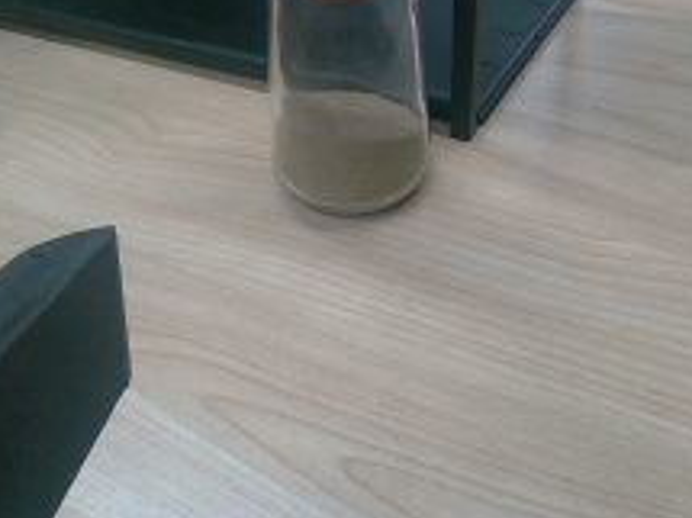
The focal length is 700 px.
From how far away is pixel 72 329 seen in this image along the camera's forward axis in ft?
0.256

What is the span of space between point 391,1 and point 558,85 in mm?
166

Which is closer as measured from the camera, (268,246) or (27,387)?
(27,387)

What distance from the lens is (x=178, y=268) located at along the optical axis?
0.277 m

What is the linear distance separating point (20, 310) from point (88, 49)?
0.396m

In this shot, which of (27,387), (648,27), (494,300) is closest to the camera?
(27,387)

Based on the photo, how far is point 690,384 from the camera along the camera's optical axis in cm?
22.7

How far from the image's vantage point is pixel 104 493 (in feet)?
0.681

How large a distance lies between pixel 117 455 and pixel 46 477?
15.2 centimetres

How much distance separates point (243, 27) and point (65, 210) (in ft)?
0.539

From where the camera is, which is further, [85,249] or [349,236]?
[349,236]

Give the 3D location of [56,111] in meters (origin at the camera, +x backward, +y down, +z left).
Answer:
(-0.370, -0.079, 0.154)

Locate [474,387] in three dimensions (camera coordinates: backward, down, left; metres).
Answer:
(-0.229, 0.042, -0.042)

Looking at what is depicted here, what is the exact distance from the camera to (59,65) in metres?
0.410

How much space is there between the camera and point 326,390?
0.758ft

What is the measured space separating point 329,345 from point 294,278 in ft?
0.119

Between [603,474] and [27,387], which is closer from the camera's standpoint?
[27,387]

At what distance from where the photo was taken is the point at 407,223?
290mm

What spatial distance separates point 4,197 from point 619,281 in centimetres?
26.3

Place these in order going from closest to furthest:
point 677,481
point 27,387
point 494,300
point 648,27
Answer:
point 27,387 < point 677,481 < point 494,300 < point 648,27

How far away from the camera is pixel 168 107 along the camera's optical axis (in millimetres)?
368

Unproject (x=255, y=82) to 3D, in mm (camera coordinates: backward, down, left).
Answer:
(-385, -99, 50)

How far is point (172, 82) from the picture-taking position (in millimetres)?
389
